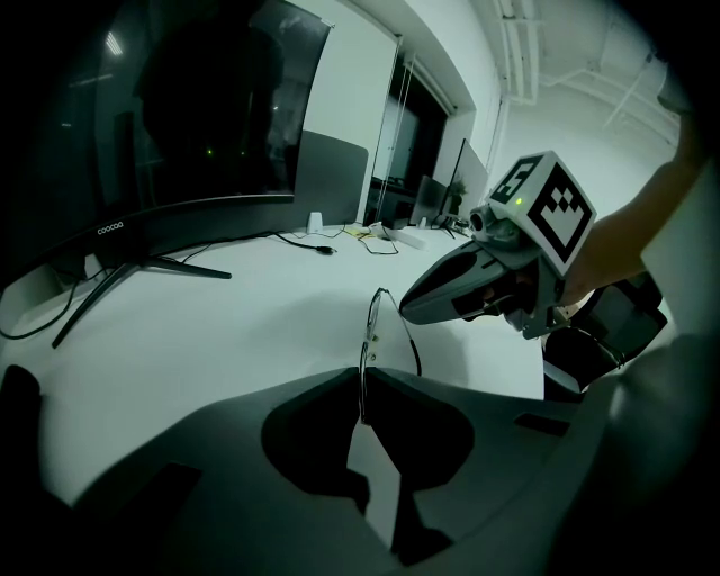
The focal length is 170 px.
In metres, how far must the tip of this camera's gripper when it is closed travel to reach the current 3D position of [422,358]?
0.102

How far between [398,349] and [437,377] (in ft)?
0.174

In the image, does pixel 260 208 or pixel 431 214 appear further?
pixel 431 214

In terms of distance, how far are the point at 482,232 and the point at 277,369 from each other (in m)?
0.238

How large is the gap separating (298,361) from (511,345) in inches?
12.69

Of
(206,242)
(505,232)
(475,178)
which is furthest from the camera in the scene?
(475,178)

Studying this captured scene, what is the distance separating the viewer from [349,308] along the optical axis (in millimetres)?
231

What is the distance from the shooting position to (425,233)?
32.62 inches

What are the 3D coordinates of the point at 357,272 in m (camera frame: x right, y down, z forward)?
(-0.005, -0.026, 0.320)

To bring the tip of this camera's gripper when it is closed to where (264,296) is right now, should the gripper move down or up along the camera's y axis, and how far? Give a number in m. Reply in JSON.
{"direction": "up", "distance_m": 0.040}

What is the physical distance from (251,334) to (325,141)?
44.4cm

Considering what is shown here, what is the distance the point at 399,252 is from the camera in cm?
46.7

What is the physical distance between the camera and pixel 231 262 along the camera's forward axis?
0.262m

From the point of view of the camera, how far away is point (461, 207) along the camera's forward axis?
102.2cm

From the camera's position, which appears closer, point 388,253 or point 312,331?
point 312,331

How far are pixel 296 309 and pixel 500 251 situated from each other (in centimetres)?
22.7

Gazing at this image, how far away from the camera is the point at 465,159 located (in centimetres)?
70.0

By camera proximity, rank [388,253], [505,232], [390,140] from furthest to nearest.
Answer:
[390,140] → [388,253] → [505,232]

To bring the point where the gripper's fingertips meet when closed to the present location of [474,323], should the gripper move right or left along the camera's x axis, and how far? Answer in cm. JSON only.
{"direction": "right", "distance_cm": 18.7}

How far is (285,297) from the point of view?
0.222m

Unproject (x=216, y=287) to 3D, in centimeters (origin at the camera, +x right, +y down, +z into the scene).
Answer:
(-20.8, 0.1, 20.5)

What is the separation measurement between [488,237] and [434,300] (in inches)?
3.14

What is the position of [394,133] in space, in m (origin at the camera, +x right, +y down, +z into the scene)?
(0.285, -1.269, 1.107)

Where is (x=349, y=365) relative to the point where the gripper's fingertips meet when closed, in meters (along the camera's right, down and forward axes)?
(-0.018, 0.025, 0.051)

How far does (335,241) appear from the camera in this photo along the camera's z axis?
0.438m

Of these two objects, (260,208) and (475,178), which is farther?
(475,178)

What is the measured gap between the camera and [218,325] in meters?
0.158
